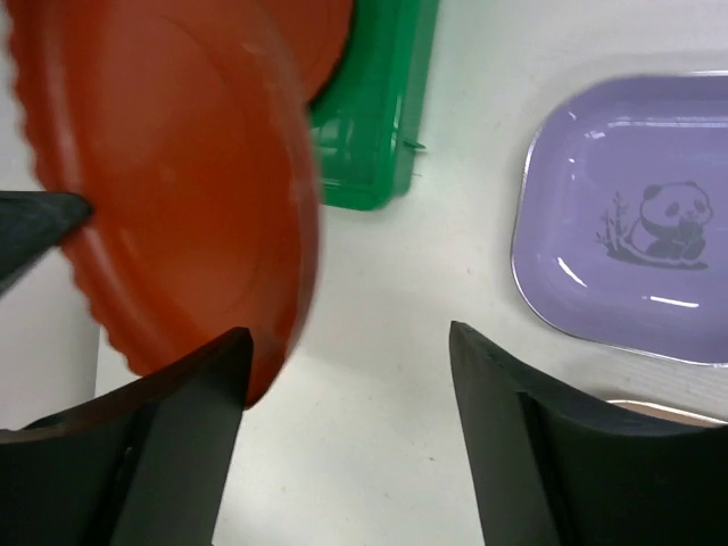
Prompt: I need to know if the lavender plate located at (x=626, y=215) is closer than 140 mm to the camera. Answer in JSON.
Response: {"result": false}

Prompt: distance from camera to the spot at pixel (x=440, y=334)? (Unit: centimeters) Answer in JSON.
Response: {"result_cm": 33.1}

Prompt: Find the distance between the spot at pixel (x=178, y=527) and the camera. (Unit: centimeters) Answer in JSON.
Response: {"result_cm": 9.0}

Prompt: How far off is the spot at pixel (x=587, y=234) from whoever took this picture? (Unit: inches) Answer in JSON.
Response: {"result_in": 10.9}

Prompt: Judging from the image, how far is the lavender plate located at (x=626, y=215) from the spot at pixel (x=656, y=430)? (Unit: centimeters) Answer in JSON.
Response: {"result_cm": 24.2}

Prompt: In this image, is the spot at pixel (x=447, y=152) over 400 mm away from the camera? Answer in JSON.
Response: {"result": false}

